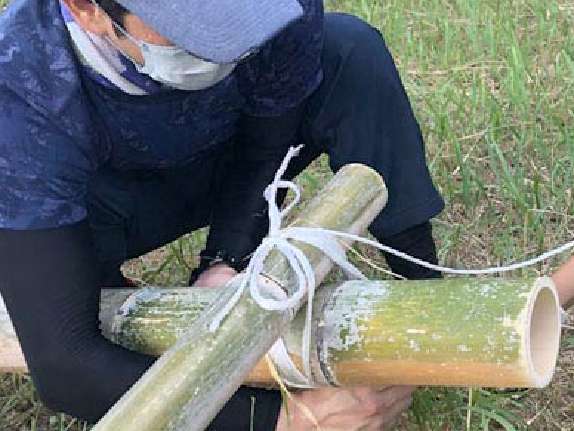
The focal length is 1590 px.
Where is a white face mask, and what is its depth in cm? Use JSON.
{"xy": [178, 65], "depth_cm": 156.8}
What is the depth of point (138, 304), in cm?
160.5
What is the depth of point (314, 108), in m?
1.914
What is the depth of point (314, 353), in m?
1.473
